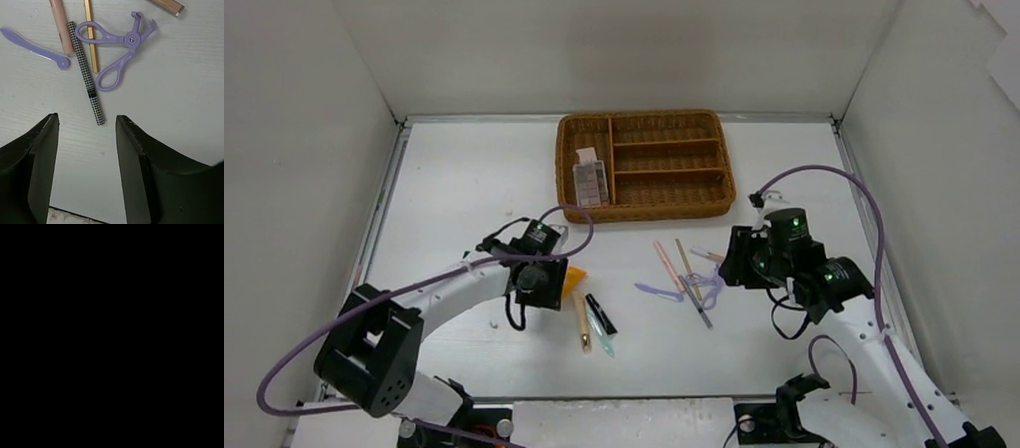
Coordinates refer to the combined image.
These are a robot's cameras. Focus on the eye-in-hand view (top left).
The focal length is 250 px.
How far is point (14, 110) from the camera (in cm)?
33.6
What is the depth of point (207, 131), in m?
0.274
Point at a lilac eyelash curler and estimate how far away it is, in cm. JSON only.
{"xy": [132, 40], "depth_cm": 27.0}
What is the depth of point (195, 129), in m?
0.278
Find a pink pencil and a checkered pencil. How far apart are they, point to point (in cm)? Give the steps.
Pink pencil: at (52, 1), depth ≈ 29.4 cm
Checkered pencil: at (86, 74), depth ≈ 29.6 cm
Difference across the image ≈ 9.6 cm
Depth difference = 29.6 - 29.4 = 0.2 cm
Straight-line distance = √(difference across the image² + depth difference²) = √(9.6² + 0.2²) = 9.6 cm
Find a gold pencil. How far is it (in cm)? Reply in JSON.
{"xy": [87, 4], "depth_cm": 28.8}
